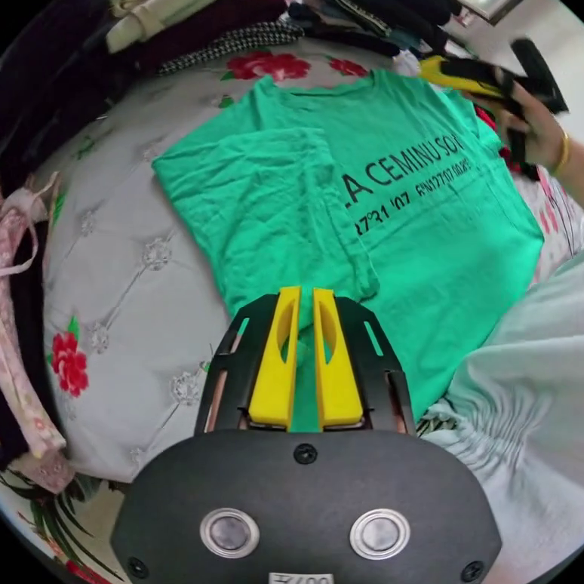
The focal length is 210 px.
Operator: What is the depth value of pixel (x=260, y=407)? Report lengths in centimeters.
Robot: 6.4 cm.
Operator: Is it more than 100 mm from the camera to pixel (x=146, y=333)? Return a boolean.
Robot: True
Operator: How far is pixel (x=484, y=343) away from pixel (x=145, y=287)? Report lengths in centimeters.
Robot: 45.2 cm.
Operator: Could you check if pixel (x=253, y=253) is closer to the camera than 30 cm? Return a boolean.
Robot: True
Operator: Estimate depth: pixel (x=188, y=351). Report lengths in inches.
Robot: 7.8 in.
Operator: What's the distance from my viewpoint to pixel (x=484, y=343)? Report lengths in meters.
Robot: 0.228 m.
